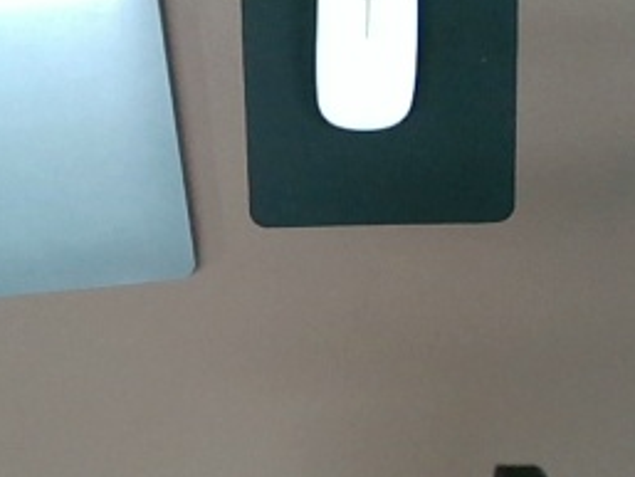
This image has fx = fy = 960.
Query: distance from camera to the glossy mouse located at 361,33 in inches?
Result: I'd estimate 21.4 inches.
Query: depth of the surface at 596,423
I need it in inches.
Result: The depth is 25.5 inches.
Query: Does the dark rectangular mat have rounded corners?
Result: Yes, its visible corners are rounded.
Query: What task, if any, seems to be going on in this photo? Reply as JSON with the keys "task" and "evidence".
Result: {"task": "unclear", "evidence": "The camera looks down at a desk-like surface with a mouse on a dark pad and a flat silver object, and nothing is visibly being grasped."}
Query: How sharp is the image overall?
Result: Slightly soft and grainy
